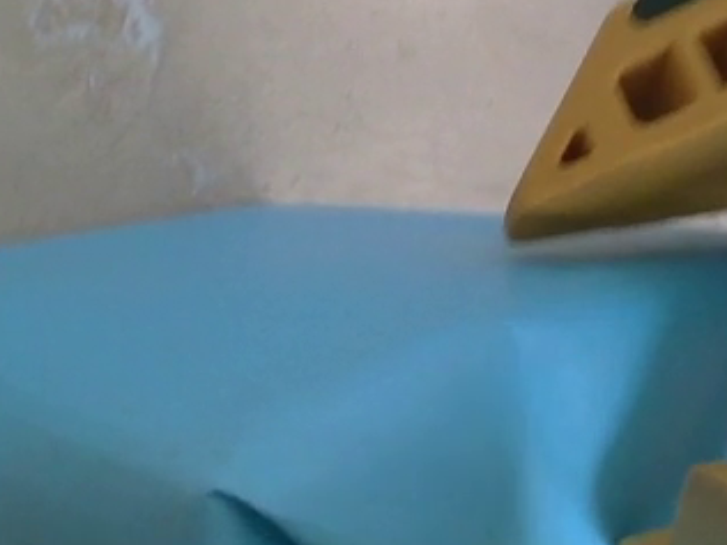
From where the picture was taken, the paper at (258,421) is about 0.094 m away.
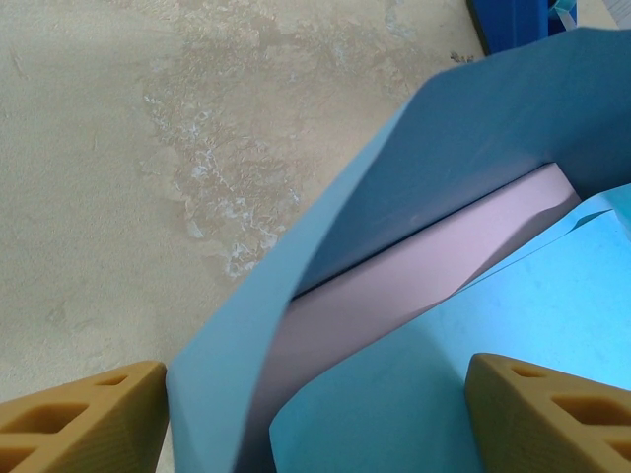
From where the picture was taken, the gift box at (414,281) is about 0.106 m away.
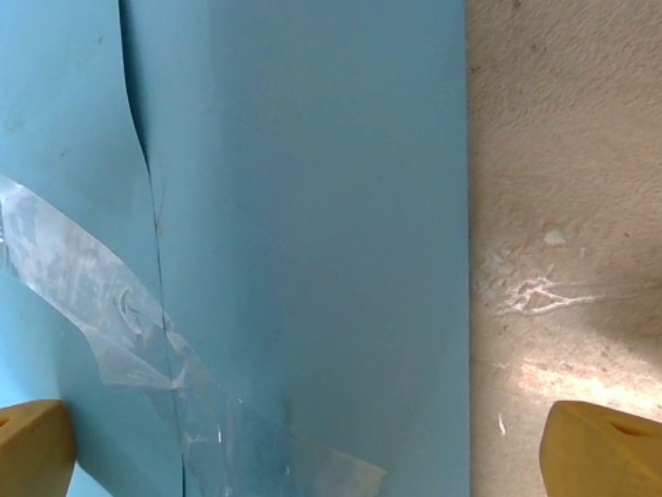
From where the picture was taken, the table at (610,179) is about 0.101 m away.
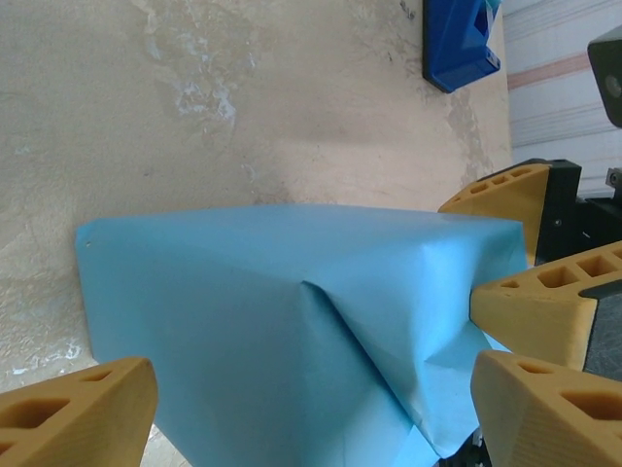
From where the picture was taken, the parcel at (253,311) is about 0.096 m away.
